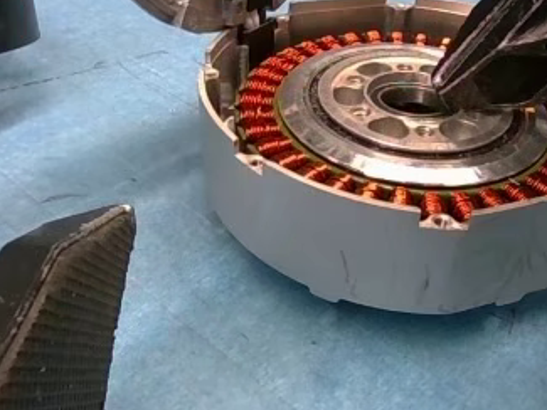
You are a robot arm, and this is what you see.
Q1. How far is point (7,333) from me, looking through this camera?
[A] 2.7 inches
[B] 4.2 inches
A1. [A] 2.7 inches

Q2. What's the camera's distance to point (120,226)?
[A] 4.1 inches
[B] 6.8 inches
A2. [A] 4.1 inches

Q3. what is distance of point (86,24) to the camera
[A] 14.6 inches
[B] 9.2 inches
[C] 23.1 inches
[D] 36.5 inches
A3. [B] 9.2 inches

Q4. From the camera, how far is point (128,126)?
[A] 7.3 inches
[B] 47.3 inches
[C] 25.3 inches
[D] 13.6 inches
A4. [A] 7.3 inches

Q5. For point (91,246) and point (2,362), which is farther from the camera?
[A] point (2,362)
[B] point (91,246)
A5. [B] point (91,246)

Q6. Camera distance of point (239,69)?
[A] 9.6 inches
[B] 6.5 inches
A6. [B] 6.5 inches

